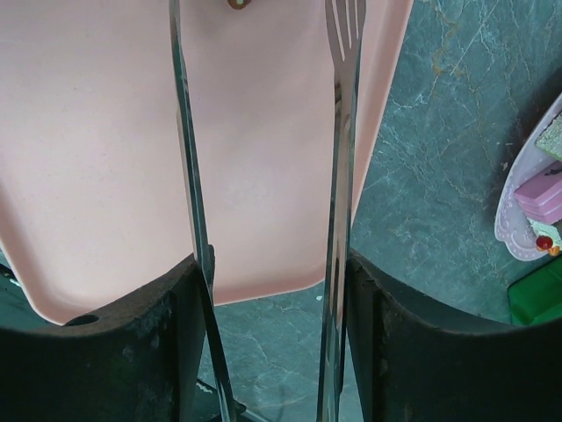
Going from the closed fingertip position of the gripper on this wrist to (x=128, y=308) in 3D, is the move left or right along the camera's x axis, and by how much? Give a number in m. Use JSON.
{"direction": "left", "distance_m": 0.035}

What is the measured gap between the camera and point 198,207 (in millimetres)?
220

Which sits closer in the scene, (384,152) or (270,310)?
(384,152)

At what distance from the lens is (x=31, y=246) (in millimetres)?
203

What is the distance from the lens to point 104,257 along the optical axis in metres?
0.224

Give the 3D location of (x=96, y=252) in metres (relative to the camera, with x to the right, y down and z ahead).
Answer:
(-0.118, 0.026, 0.220)

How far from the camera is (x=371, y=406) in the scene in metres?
0.099

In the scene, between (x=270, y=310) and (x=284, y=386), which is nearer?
(x=270, y=310)

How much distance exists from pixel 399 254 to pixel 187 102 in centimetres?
24.1

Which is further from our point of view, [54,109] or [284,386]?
[284,386]

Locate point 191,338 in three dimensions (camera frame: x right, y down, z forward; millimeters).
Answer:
(-28, 41, 111)

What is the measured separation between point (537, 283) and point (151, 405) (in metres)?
0.499

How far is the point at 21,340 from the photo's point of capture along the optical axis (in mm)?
42

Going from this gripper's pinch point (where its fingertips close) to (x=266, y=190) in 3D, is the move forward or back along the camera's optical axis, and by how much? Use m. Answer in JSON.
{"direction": "forward", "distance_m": 0.083}

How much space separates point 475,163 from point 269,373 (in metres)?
0.301

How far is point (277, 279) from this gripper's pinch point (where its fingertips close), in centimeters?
14.3

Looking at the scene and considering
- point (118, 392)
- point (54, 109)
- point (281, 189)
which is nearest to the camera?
point (118, 392)

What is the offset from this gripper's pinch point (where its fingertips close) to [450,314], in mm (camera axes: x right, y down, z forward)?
(41, 6, -72)

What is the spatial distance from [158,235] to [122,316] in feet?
0.513

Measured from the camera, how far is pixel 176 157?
0.199m

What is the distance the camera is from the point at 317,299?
33.1 centimetres

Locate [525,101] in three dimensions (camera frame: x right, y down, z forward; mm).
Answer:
(188, -84, 260)

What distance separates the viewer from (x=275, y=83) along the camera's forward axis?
190 mm

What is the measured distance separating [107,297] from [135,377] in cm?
20.2

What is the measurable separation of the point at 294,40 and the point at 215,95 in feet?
0.166

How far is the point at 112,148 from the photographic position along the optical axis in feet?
0.605

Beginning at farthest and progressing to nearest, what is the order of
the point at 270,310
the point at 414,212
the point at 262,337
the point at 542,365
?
1. the point at 262,337
2. the point at 270,310
3. the point at 414,212
4. the point at 542,365
